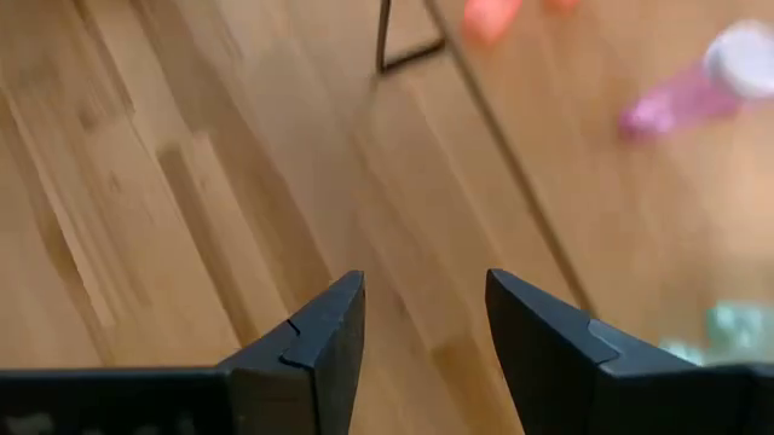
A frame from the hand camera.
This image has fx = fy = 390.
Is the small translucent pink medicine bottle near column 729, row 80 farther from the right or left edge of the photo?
left
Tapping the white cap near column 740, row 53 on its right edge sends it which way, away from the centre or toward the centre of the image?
toward the centre
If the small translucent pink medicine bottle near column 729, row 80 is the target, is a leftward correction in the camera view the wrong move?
yes
